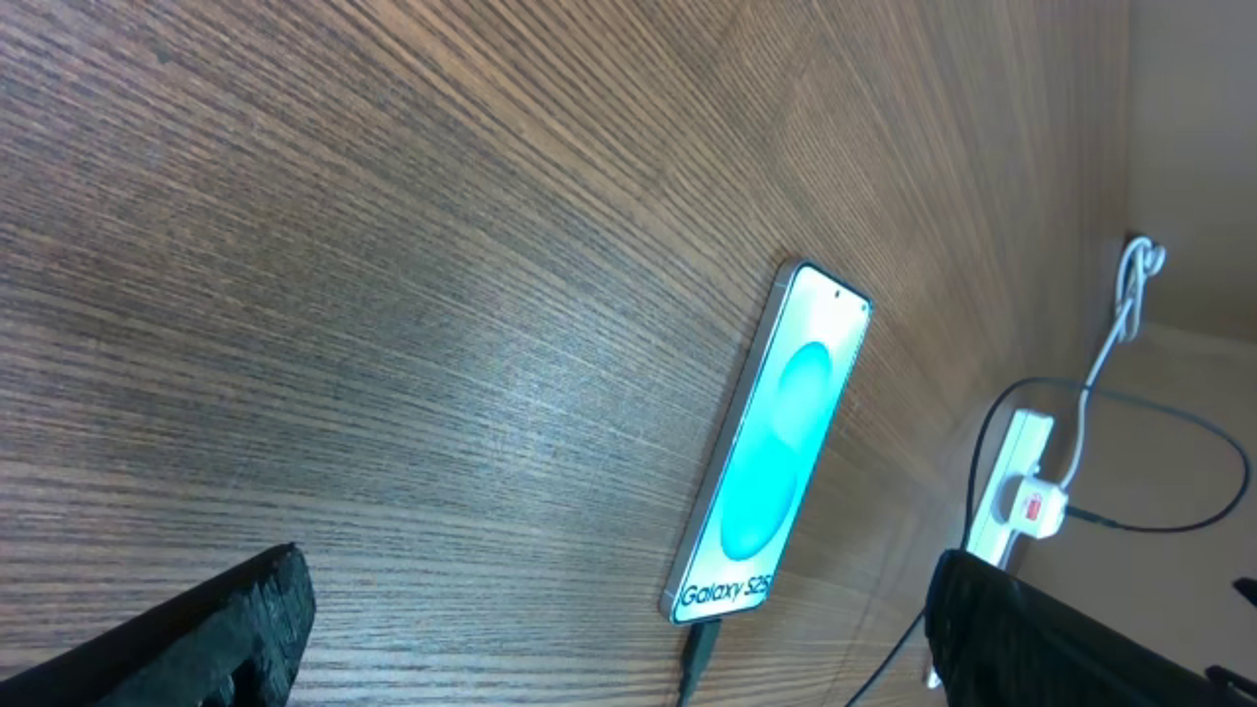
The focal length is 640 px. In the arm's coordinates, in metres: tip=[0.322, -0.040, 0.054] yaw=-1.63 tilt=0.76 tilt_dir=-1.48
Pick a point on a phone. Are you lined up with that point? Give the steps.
Phone: pixel (814, 325)
Where the gripper would land if it went straight down: (405, 421)
Offset right in the picture ≈ 0.163 m
Offset up in the picture ≈ -0.009 m (measured in the arm's xy plane; from this camera angle, the point appears above the landing spot)
Picture right, in the arm's axes = (cos(yaw), sin(yaw)) = (cos(-1.63), sin(-1.63)) = (-0.059, -0.998)
Picture up, in the arm's axes = (-sin(yaw), cos(yaw)) = (0.998, -0.059)
Move = offset right × picture right + offset up × picture up = 0.163 × (-0.059, -0.998) + (-0.009) × (0.998, -0.059) = (-0.019, -0.162) m
Goal = tip + move = (0.322, -0.040) + (-0.019, -0.162) = (0.303, -0.202) m
Distance to move = √((-0.019)² + (-0.162)²) = 0.163 m
Lined up (within 0.02 m)? 0.163 ≥ 0.02, so no
